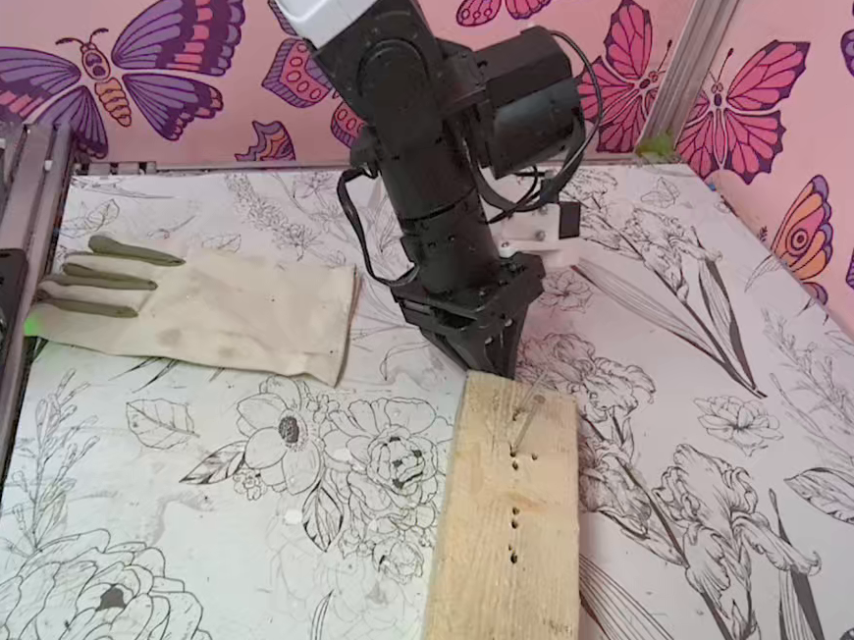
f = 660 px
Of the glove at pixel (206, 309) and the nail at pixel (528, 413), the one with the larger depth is the glove.
